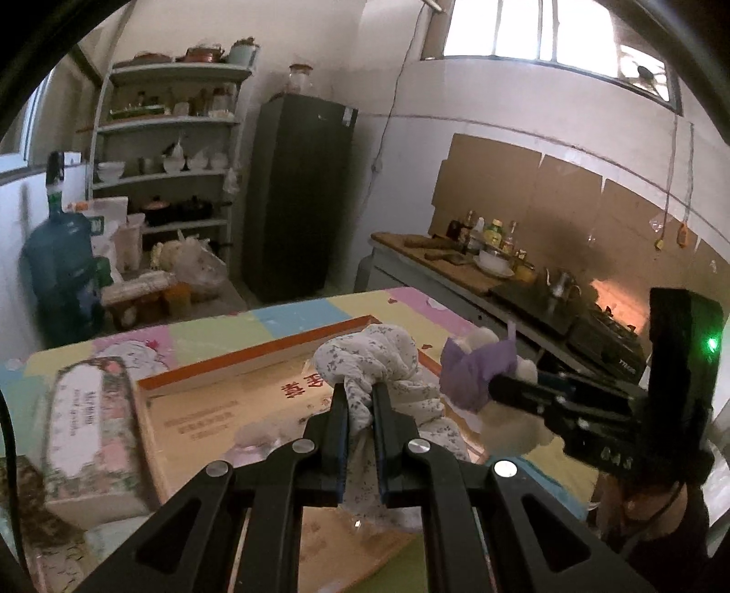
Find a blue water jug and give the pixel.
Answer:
[59,265]

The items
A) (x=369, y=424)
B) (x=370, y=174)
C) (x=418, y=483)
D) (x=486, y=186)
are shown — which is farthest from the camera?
(x=370, y=174)

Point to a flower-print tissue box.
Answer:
[91,429]

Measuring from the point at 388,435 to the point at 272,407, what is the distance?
0.20m

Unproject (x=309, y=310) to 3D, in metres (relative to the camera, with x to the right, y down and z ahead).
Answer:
(-0.081, -0.012, 0.426)

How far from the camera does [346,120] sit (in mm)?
1520

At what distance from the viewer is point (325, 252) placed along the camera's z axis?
2.07 m

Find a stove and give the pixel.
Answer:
(606,344)

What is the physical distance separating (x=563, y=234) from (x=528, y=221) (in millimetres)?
192

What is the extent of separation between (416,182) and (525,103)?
86.9 cm

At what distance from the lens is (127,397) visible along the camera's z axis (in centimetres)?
16.5

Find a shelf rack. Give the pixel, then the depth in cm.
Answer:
(169, 151), 126.5 cm

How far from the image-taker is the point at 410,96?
1.42 m

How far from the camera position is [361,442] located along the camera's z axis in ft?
0.33

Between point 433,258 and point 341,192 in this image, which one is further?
point 341,192

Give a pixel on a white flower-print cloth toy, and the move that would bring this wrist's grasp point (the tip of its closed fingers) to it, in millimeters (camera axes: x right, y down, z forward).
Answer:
(379,365), offset (8, -14, -11)

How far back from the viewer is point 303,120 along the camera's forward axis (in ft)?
4.56

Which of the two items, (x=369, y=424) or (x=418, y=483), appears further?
(x=369, y=424)

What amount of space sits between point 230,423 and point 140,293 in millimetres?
749

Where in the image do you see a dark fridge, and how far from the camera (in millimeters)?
(297,196), 1686 millimeters

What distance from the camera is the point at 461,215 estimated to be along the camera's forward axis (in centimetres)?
140.0

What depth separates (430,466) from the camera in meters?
0.07

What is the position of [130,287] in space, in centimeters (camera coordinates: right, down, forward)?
(-72.9, -9.8, 65.6)
